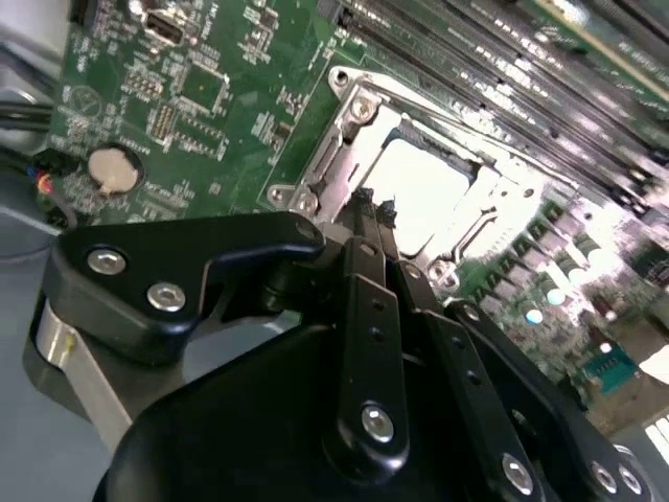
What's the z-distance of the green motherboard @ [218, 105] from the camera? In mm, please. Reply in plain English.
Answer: The distance between the lens and the green motherboard @ [218, 105] is 164 mm.
